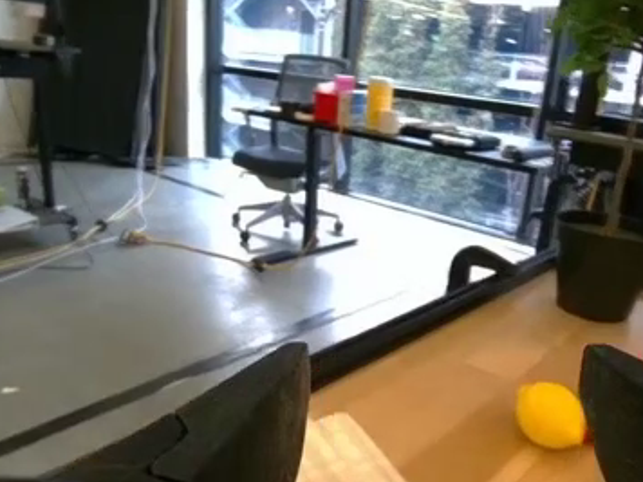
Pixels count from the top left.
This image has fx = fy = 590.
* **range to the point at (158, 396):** 183 cm
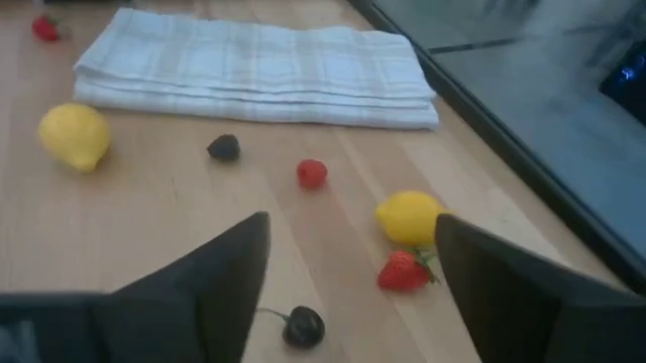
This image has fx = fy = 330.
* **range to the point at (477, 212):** 30 cm
